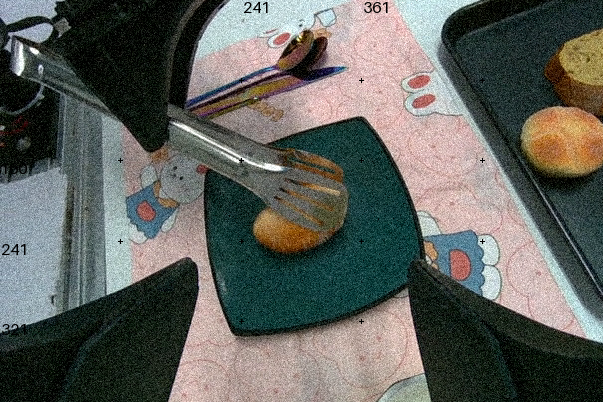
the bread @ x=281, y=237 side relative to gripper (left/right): left
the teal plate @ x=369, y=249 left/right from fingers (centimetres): right: 4.7
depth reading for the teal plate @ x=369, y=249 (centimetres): 32.8
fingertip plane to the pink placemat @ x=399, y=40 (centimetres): 35.2
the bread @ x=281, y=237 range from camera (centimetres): 31.6
